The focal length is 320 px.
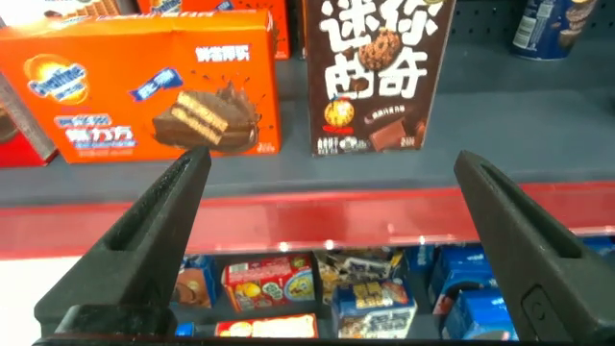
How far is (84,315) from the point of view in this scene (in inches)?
2.43

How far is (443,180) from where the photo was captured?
21.8cm

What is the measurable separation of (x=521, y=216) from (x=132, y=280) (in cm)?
10.4

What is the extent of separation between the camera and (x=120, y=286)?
0.225 feet

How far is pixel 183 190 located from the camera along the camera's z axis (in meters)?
0.100

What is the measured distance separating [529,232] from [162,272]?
0.331 ft

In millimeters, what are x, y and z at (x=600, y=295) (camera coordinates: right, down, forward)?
(64, 26, 69)

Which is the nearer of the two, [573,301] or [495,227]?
[573,301]

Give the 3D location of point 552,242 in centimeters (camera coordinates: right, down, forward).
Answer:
(6.6, 1.8, 8.4)

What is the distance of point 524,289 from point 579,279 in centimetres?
1.5

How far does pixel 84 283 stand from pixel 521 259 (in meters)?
0.110

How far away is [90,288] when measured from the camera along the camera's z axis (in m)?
0.067

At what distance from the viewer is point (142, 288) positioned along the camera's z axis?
0.075 meters

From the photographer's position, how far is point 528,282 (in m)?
0.084

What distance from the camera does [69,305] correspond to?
6.4cm

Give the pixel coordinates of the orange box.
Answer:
(153,82)
